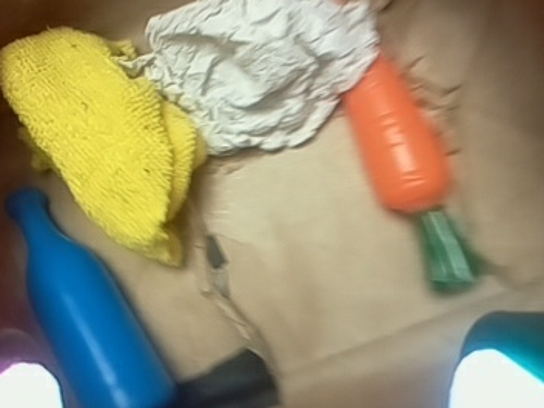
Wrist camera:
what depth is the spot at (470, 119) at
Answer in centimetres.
20.5 centimetres.

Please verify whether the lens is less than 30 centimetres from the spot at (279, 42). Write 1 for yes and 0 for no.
1

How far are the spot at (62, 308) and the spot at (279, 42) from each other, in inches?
5.1 inches.

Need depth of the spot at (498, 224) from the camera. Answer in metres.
0.201 metres.

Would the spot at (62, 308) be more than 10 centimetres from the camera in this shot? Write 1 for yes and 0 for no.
1

